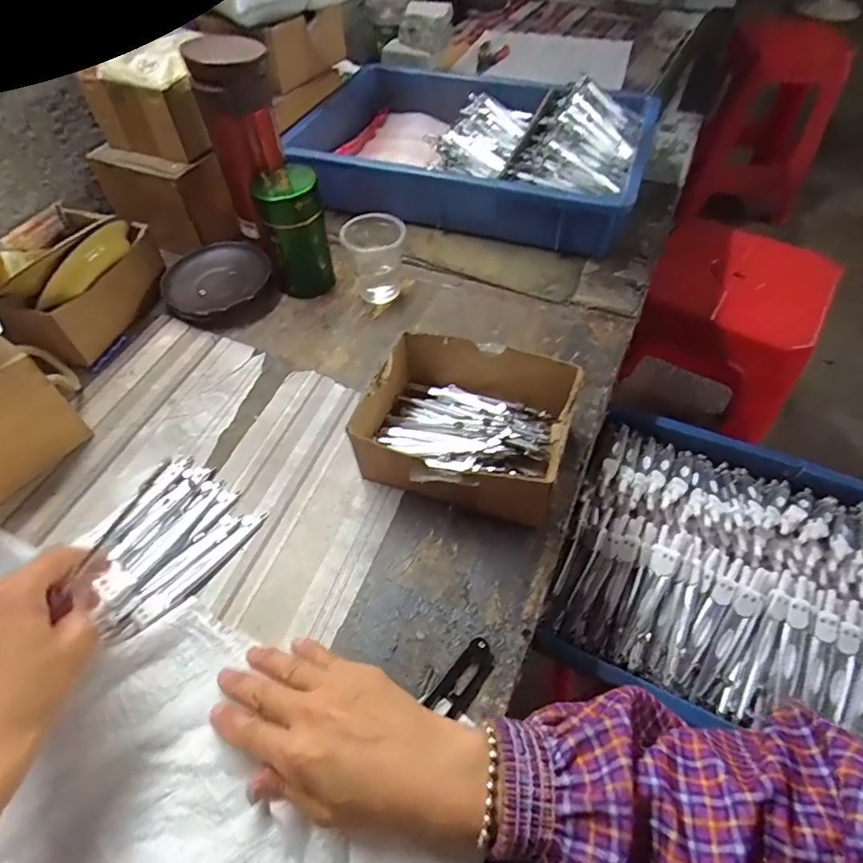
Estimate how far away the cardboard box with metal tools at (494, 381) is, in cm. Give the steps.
Edges: (353, 412), (561, 464)
Actual size ≈ 18.0 cm
Size in pixels = √((561 - 353)² + (464 - 412)²) = 214 px
Focal length ≈ 510 px
Distance = focal length × actual size / size in pixels = 510 × 18.0 / 214 = 42.9 cm
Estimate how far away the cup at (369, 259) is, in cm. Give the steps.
Edges: (375, 212), (375, 305)
Actual size ≈ 10.2 cm
Size in pixels = 305 - 212 = 93 px
Distance = focal length × actual size / size in pixels = 510 × 10.2 / 93 = 55.9 cm
